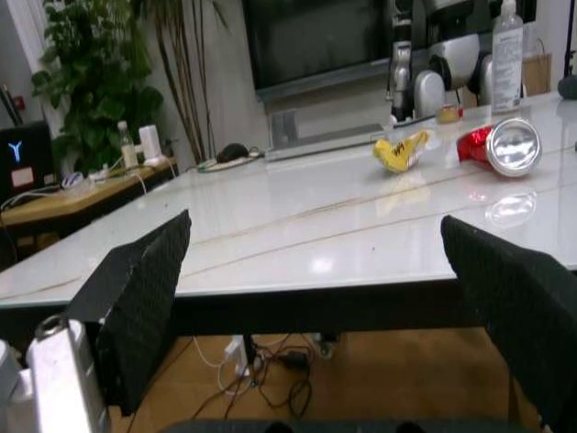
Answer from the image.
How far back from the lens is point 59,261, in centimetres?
45.2 centimetres
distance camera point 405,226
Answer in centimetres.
31.9 centimetres
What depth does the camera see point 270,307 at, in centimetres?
27.5 centimetres
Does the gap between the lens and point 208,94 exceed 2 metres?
yep
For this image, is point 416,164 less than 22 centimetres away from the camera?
nope
